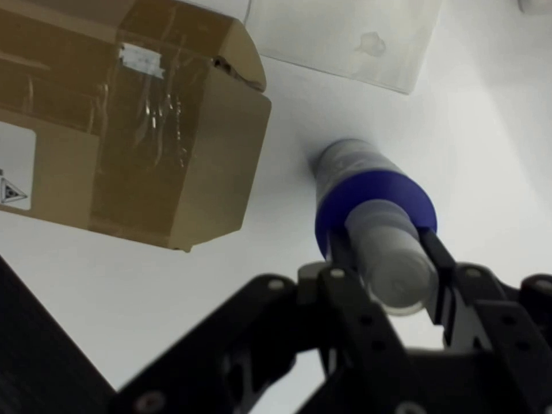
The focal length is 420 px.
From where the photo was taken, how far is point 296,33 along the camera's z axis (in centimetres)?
28.8

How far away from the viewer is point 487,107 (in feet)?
1.007

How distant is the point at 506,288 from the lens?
0.124 meters

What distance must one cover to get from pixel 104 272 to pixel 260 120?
17.0 cm

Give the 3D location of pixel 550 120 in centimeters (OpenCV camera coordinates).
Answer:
(21.0, -6.6, 31.1)

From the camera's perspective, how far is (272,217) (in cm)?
32.4

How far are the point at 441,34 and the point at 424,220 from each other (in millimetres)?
182

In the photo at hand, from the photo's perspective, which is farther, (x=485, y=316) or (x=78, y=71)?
(x=78, y=71)

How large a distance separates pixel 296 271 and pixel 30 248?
19.7 cm

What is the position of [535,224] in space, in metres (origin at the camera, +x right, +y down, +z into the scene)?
(0.213, 0.014, 0.334)

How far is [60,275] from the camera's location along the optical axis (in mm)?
327

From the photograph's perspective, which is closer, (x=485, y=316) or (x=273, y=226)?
(x=485, y=316)

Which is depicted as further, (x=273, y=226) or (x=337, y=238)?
(x=273, y=226)

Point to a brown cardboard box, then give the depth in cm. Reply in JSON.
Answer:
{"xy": [223, 149], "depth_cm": 25.6}

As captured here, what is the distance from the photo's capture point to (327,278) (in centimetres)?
12.2

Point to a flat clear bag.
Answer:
[344,40]

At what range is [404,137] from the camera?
31.0cm

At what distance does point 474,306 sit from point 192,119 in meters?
0.188

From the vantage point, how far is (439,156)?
0.316 metres
